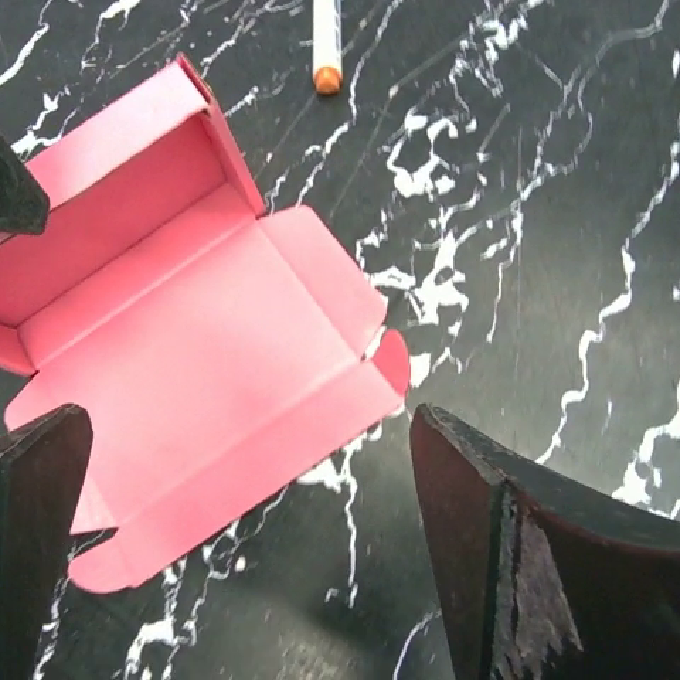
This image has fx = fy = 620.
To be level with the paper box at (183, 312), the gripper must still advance 97 millimetres.
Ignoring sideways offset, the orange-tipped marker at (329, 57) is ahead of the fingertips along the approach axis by 195 millimetres.
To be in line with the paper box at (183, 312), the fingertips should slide 31 millimetres to the left.
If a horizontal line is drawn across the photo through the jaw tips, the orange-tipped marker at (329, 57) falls above it.
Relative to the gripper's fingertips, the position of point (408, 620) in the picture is lower.
